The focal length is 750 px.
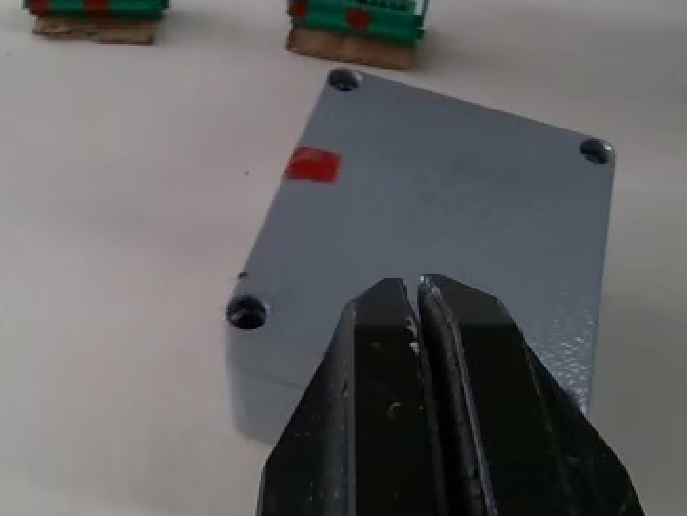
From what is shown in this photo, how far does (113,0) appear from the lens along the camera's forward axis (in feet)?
0.834

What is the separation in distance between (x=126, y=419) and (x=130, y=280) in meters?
0.040

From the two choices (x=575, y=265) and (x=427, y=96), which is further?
(x=427, y=96)

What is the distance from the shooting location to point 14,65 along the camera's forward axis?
0.249 meters

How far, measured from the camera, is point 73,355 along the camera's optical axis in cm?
19.4

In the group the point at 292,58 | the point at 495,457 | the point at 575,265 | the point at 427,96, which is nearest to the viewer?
the point at 495,457

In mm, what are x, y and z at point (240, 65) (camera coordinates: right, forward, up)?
(-36, 260, 67)

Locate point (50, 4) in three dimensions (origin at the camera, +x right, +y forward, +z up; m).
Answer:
(-0.100, 0.250, 0.086)

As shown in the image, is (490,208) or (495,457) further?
(490,208)

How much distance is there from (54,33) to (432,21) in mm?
138

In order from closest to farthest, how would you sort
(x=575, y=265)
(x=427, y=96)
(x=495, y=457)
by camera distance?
(x=495, y=457), (x=575, y=265), (x=427, y=96)

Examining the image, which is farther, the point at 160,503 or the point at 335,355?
the point at 160,503

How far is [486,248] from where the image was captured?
6.28 inches

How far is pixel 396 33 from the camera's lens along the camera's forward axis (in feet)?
0.858

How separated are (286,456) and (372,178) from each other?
0.106m

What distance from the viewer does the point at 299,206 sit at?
16.0 centimetres

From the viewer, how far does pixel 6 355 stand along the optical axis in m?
0.193

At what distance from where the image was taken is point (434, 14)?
0.285 meters

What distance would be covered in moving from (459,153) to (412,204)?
2.0 cm

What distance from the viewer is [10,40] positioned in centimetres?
25.5

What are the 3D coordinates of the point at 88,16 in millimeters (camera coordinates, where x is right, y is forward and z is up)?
(-90, 260, 85)

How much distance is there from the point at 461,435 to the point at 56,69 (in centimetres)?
22.7

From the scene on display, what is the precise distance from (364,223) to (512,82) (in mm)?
135
